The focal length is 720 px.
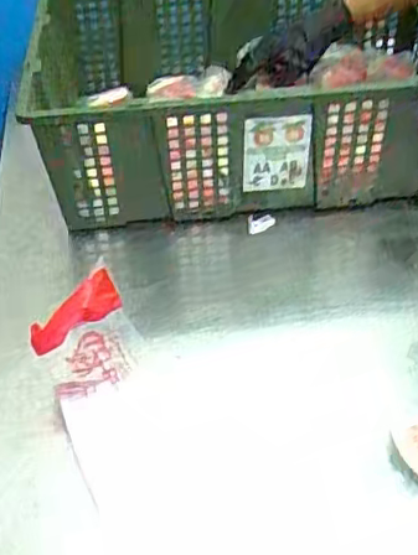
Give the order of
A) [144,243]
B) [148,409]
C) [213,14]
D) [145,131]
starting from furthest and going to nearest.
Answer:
[213,14] → [144,243] → [145,131] → [148,409]

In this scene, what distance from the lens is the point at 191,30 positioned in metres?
1.094

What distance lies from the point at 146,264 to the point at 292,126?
25.1 cm

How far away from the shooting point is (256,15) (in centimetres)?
106.3

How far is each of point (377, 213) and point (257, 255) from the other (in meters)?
0.155

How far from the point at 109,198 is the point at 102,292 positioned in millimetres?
227

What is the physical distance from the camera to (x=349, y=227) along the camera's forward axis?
889mm

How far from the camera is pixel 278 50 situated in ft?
3.422

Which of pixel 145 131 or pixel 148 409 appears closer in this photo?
pixel 148 409

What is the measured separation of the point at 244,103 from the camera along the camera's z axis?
78.3cm

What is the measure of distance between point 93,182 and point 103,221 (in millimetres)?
55

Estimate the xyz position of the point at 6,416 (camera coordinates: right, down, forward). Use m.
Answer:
(-0.200, 0.138, 0.707)

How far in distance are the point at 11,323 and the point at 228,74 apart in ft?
1.589

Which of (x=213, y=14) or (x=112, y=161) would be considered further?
(x=213, y=14)

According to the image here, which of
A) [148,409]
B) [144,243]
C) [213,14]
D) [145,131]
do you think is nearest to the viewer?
[148,409]

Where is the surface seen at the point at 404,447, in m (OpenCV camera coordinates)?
(0.165, 0.143, 0.602)

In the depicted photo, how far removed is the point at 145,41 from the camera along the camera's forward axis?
3.682 feet

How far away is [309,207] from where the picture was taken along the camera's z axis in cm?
88.7

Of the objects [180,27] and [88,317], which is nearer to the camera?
[88,317]

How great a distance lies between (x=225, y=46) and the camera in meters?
1.102

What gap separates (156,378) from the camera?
27.09 inches

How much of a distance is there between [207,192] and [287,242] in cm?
11.8

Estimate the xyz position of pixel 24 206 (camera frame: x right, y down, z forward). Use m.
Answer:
(-0.230, -0.088, 0.905)
